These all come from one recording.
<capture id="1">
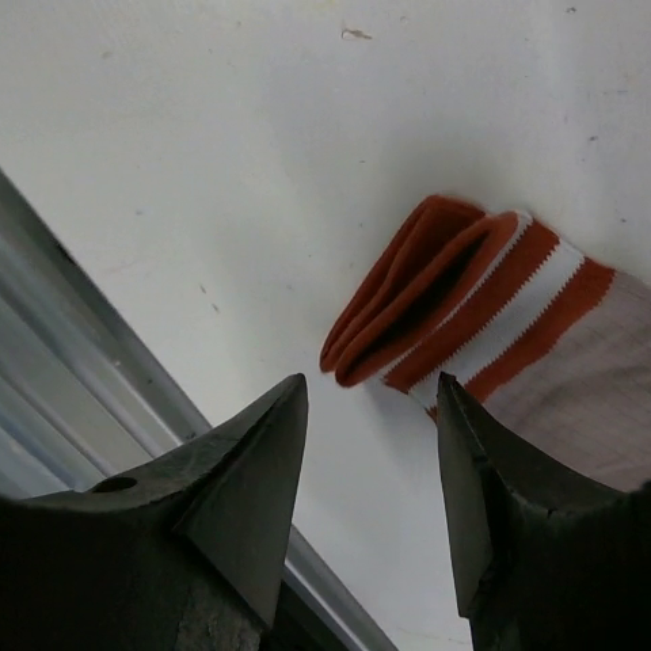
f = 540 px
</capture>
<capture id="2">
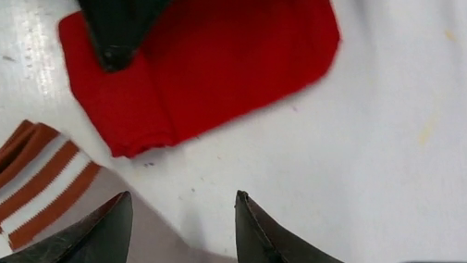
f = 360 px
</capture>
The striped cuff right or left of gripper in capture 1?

Right.

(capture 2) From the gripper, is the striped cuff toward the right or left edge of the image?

Left.

